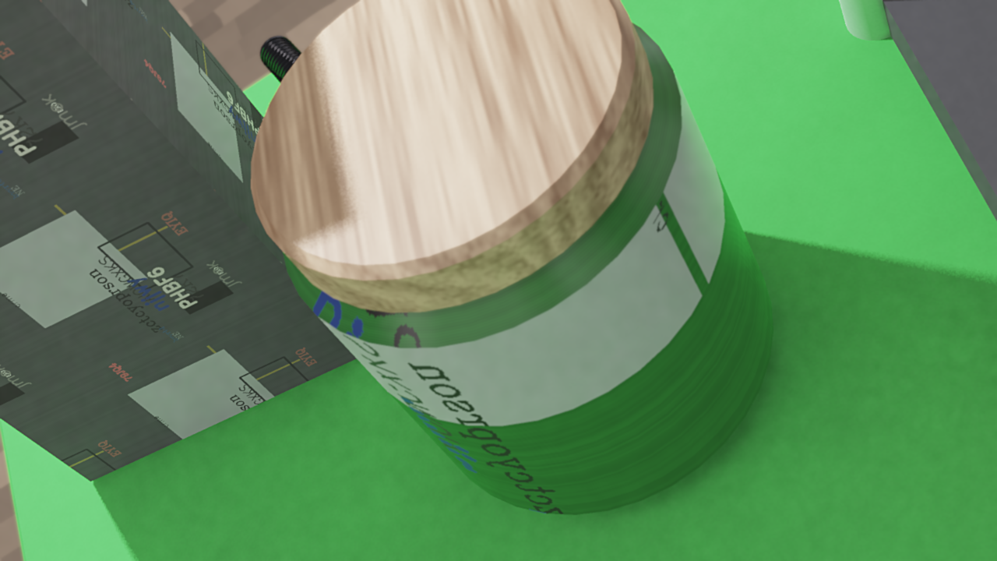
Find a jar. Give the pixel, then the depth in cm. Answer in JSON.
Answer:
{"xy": [519, 241], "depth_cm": 23.1}

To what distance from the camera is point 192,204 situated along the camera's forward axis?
12.06 inches

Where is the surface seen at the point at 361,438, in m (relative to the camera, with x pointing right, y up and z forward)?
(-0.036, -0.041, 0.347)

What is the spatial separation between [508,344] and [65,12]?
11.3 cm

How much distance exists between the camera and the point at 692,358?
273 millimetres

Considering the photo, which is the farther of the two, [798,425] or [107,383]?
[107,383]

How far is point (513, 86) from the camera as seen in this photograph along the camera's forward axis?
0.247m

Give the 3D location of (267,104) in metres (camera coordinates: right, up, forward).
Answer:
(-0.077, 0.058, 0.440)

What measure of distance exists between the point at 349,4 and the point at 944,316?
1448mm

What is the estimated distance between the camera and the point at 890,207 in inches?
12.66

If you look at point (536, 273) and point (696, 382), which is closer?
point (536, 273)

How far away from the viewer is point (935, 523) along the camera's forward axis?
0.275 m

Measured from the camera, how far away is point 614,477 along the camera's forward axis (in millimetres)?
288

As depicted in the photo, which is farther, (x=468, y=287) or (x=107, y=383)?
(x=107, y=383)

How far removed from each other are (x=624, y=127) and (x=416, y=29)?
0.181 feet

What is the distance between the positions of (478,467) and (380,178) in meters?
0.079

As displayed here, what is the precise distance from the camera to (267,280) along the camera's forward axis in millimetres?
331

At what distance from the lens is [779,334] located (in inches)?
12.37
